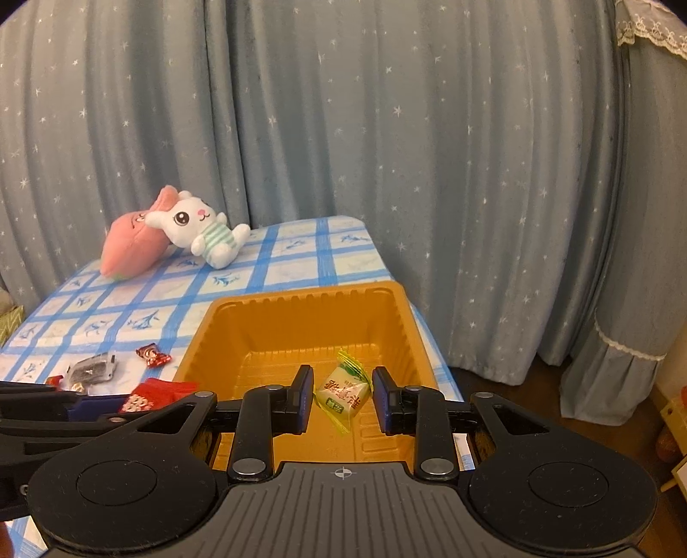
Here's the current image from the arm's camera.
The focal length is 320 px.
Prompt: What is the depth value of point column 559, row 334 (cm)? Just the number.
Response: 108.6

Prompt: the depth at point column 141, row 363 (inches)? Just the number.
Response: 13.8

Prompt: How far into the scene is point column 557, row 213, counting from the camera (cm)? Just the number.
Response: 78.6

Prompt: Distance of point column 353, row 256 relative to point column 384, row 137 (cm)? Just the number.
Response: 37.3

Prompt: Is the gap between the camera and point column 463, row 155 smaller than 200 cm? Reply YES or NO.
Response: YES.

